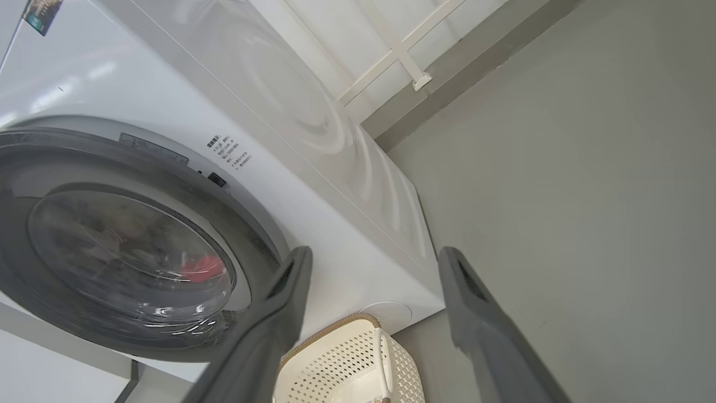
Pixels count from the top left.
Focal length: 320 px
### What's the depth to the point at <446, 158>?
Roughly 1001 millimeters

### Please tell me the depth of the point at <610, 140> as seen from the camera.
Roughly 625 millimeters

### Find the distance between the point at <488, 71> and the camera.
Roughly 1156 millimeters

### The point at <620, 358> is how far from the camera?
Roughly 388 millimeters

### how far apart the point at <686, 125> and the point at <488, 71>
Roughly 710 millimeters

